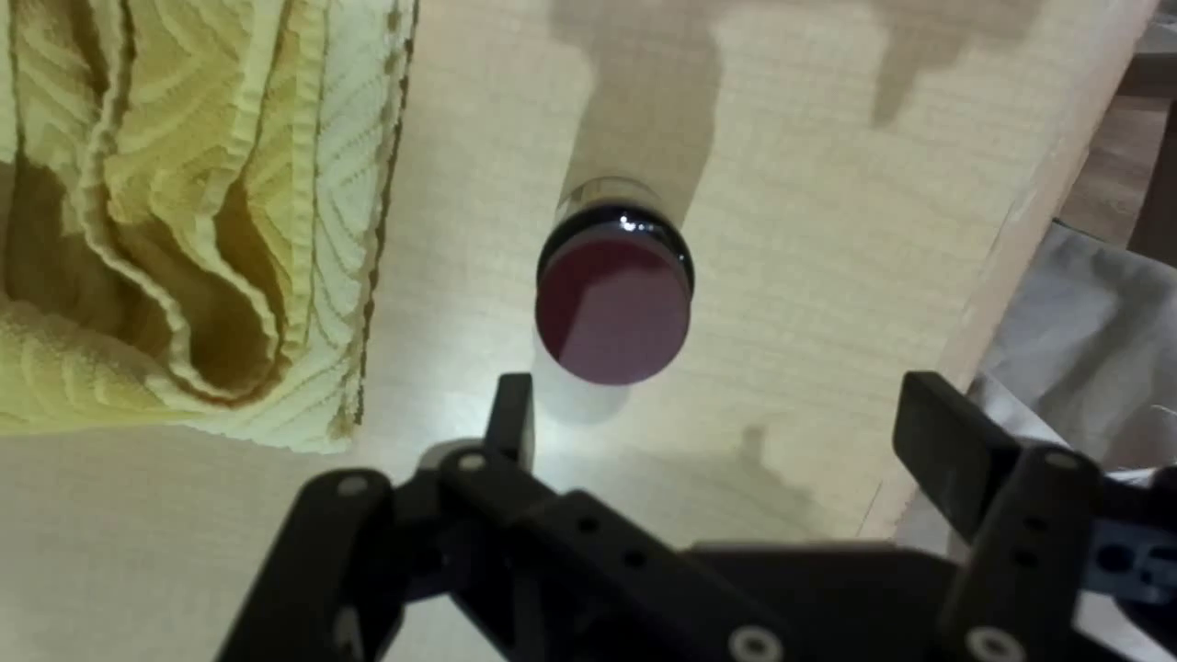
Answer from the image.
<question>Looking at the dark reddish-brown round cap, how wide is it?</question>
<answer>Roughly 1.5 inches.</answer>
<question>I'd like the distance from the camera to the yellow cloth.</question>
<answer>Roughly 8.3 inches.</answer>
